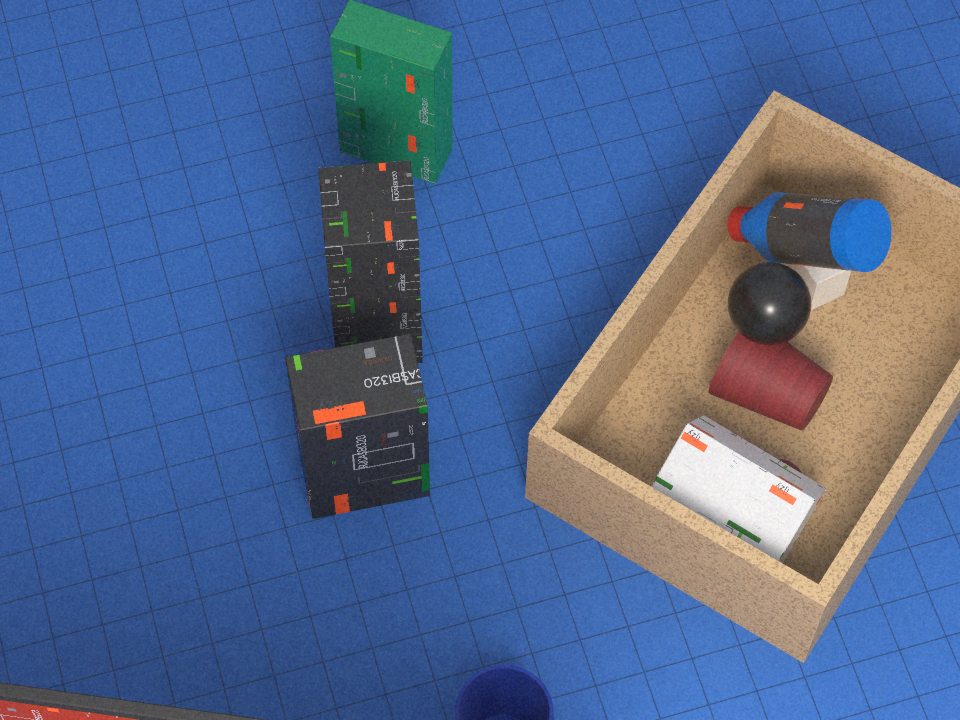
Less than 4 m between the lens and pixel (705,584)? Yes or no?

yes

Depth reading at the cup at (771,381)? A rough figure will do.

1.8 m

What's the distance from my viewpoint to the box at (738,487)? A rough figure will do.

1.8 m

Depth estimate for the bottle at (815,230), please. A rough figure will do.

1.8 m

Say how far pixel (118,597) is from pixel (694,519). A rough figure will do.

0.5 m

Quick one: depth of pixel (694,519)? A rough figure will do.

1.7 m

